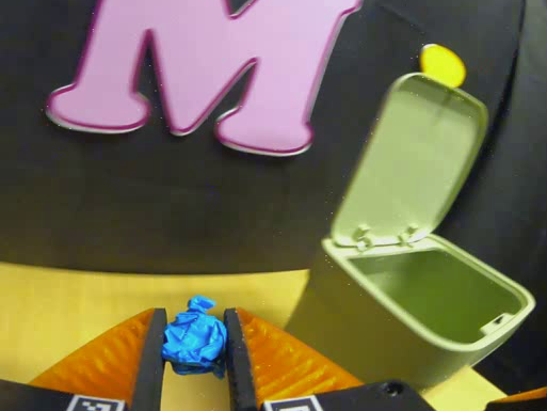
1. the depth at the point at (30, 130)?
It's roughly 302mm from the lens.
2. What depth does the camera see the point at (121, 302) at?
The point at (121, 302) sits about 509mm away.
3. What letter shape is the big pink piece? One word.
M
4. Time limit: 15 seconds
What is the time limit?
15 seconds
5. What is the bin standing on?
It is standing on a yellow surface in front of a black backdrop.
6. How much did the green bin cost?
Can't tell from the photo.
